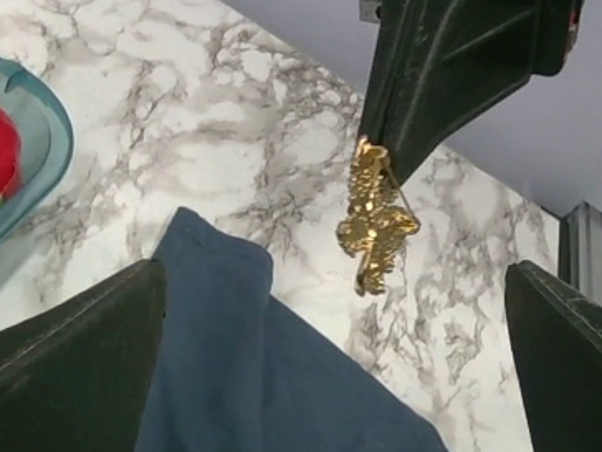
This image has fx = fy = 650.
> What's the distance to the surface at (427, 62) from the camera position (centimeters)?
16.5 cm
> How far off is the surface at (285, 143) from whoever took this picture (centimeters)?
68.5 cm
> The surface at (410, 43) vs the surface at (592, 158), which is nearer the lens?
The surface at (410, 43)
